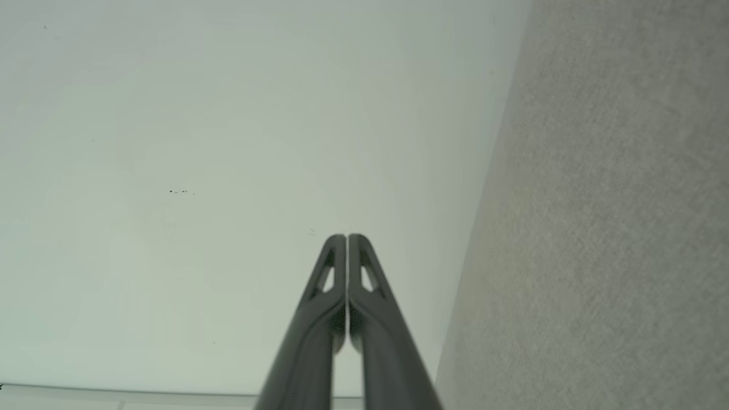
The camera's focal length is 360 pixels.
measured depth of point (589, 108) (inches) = 8.8
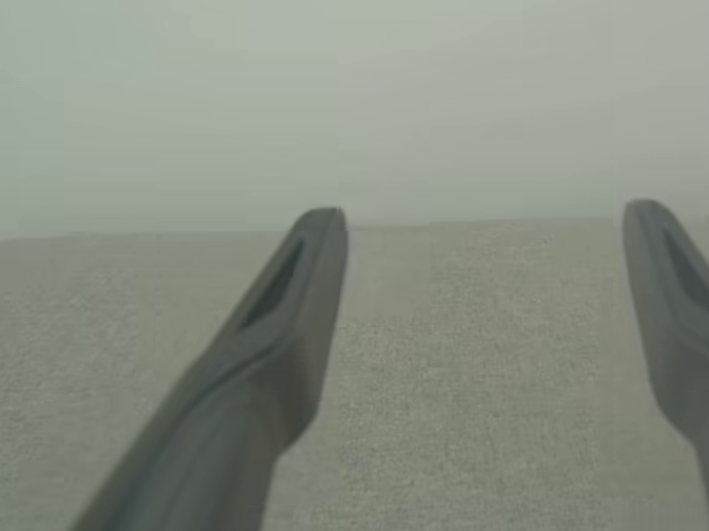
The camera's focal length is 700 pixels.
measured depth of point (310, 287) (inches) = 3.6
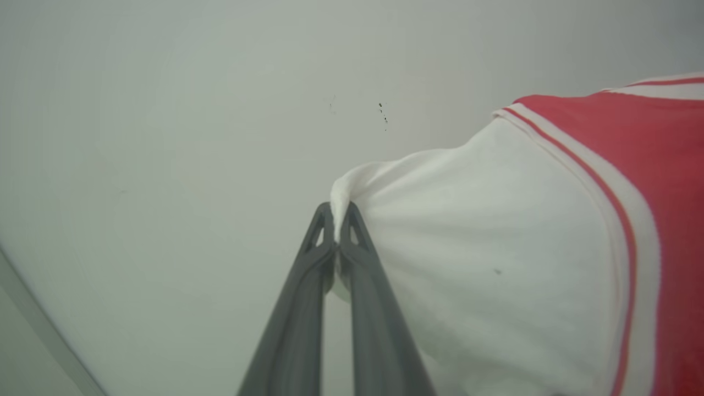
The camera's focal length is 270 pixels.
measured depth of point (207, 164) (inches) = 18.4
